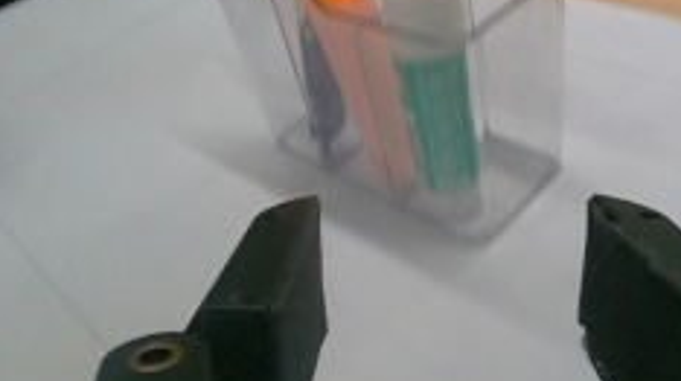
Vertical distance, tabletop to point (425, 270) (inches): 0
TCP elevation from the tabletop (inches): 4
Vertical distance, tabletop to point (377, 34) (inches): 3
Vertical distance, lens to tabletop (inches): 7
